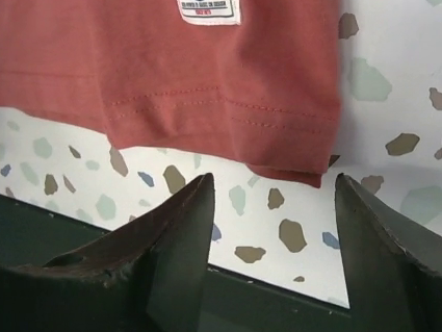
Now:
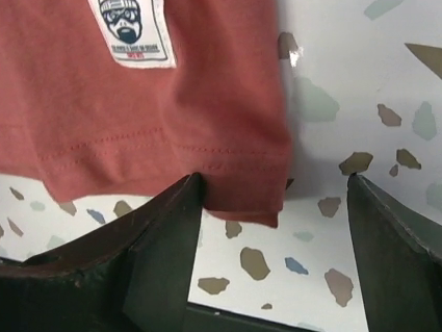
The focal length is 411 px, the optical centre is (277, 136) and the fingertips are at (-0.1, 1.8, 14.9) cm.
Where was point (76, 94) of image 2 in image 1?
[143, 47]
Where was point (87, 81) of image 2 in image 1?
[155, 36]
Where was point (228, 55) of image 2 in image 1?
[291, 18]
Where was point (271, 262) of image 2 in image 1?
[309, 236]
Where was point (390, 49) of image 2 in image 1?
out of view
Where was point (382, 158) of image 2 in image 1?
[428, 141]
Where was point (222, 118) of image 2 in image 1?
[278, 78]
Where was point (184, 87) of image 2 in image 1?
[245, 46]
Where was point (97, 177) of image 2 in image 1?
[153, 128]
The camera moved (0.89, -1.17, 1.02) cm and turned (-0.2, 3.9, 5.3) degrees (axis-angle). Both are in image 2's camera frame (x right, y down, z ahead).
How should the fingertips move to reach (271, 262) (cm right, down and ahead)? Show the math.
Match in image 1: (309, 236)
Lens distortion: small
Corrected for the turn = (309, 236) rotated by (0.2, -3.9, -5.3) degrees = (290, 232)
Shift in y = 232 - 262 = -30 px
Pixels from centre = 232 - 136 = 96 px
Depth = (focal length * move down - pixels from centre * move ahead) / shift = (411 * (-1.17) - 96 * 1.02) / (-30) = (-480.87 - 97.92) / (-30) = -578.79 / (-30) = 19.3 cm
Right of the camera = (x - centre x) * depth / focal length = (271 - 277) * 19.3 / 411 = -0.3 cm
Down from the camera = (y - centre y) * depth / focal length = (262 - 136) * 19.3 / 411 = 5.9 cm
Offset = (right, down, depth) - fingertips = (-0.3, 5.9, 19.3) - (-0.1, 1.8, 14.9) = (-0.2, 4.1, 4.4) cm
Between the fingers? no
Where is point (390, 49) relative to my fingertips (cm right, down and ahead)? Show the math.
Match in image 1: out of view, so can't triangulate
Depth ~ 13.5 cm
Right of the camera = (x - centre x) * depth / focal length = (390 - 277) * 13.5 / 411 = 3.7 cm
Down from the camera = (y - centre y) * depth / focal length = (49 - 136) * 13.5 / 411 = -2.9 cm
Offset = (right, down, depth) - fingertips = (3.7, -2.9, 13.5) - (-0.1, 1.8, 14.9) = (3.8, -4.7, -1.4) cm
Between the fingers? no
